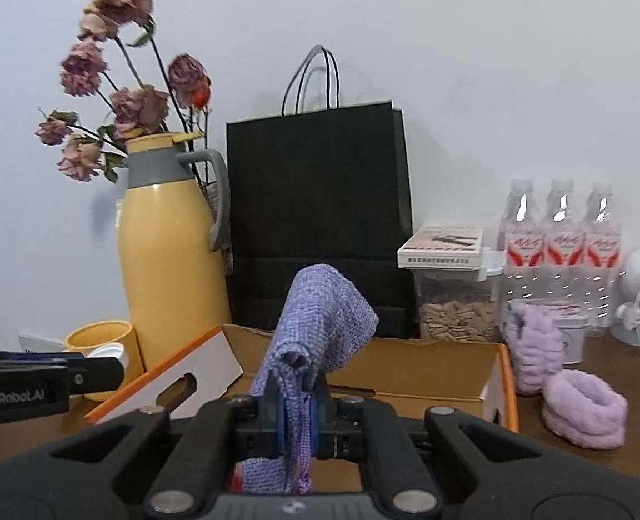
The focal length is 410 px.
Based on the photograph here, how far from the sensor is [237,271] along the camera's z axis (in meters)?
0.613

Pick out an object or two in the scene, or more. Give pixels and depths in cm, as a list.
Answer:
- purple knitted cloth (316, 321): 12.8 cm

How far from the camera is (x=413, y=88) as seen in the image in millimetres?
571

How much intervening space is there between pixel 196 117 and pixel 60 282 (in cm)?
76.5

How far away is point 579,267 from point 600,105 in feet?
0.805

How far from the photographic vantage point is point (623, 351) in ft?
1.507

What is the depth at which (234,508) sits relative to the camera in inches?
2.03

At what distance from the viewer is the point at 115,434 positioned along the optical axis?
0.245 feet

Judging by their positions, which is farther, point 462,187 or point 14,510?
point 462,187

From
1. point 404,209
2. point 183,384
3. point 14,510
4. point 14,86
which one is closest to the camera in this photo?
point 14,510

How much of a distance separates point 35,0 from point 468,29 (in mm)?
1095

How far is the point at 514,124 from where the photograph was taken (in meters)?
0.534

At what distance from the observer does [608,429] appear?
278 mm

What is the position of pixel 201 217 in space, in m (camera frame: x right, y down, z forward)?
(-0.147, -0.054, 0.500)

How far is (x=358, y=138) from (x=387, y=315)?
232 millimetres

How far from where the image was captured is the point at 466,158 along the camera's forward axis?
0.572m

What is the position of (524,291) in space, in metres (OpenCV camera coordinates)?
(0.290, 0.042, 0.534)

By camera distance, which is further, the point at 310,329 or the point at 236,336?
the point at 236,336
